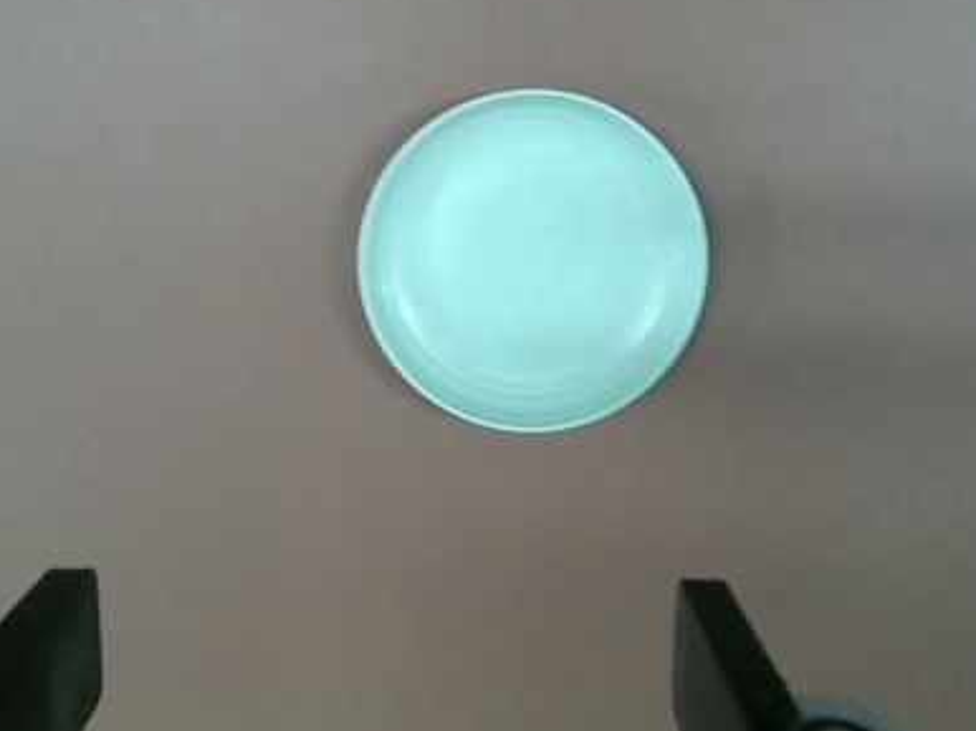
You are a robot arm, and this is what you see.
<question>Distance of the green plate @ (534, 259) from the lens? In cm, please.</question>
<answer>58.3 centimeters.</answer>
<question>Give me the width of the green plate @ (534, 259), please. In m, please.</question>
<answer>0.200 meters.</answer>
